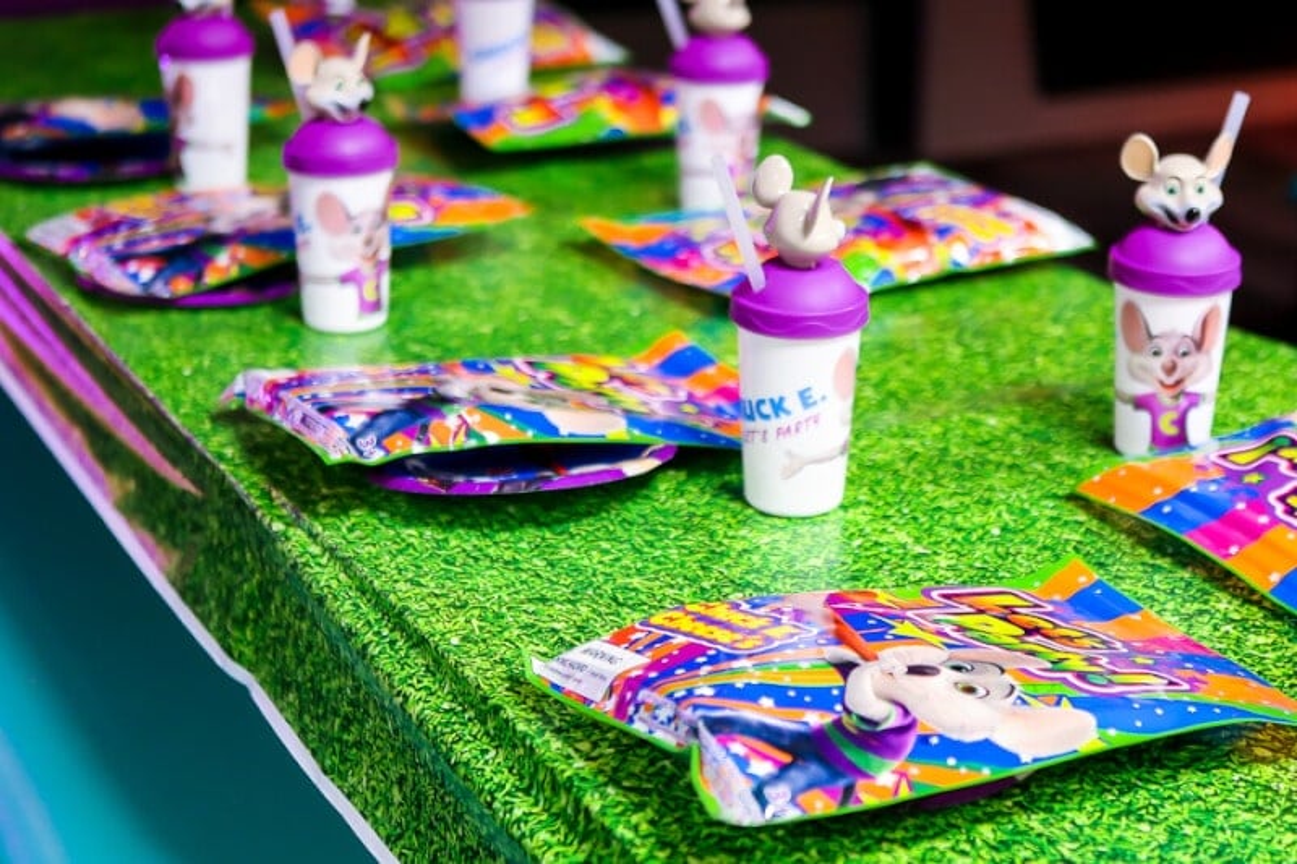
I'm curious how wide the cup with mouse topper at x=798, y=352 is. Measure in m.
0.08 meters
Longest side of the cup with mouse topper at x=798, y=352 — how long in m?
0.24 meters
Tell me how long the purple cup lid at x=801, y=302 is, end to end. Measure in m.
0.09 meters
